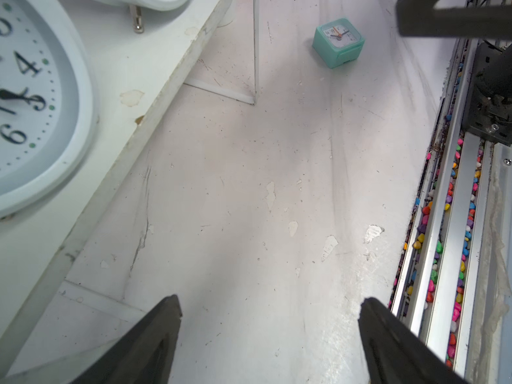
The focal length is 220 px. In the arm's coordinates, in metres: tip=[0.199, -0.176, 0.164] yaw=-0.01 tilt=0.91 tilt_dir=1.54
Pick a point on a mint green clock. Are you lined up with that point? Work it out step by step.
Mint green clock: at (338, 40)
Where the gripper would land if lowered vertically: (270, 301)
Error right in the picture: about 0.108 m
Error up in the picture: about 0.350 m
Picture right, in the arm's axes = (cos(yaw), sin(yaw)) = (cos(-0.01), sin(-0.01)) = (1.000, -0.010)
Picture up, in the arm's axes = (-sin(yaw), cos(yaw)) = (0.010, 1.000)
Move = error right * picture right + error up * picture up = 0.108 * (1.000, -0.010) + 0.350 * (0.010, 1.000) = (0.112, 0.349) m
Goal = tip + move = (0.199, -0.176) + (0.112, 0.349) = (0.311, 0.173) m
Distance to move = sqrt(0.112^2 + 0.349^2) = 0.367 m
Lined up (within 0.02 m)? 0.367 >= 0.02, so no
